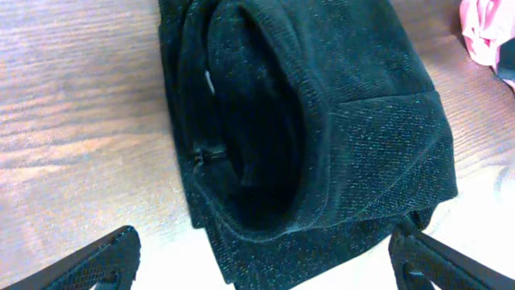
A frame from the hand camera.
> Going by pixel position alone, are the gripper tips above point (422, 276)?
yes
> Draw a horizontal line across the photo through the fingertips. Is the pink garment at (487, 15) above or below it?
above
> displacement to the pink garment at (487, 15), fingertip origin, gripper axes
right 29.7 cm / up 7.5 cm / forward 30.9 cm
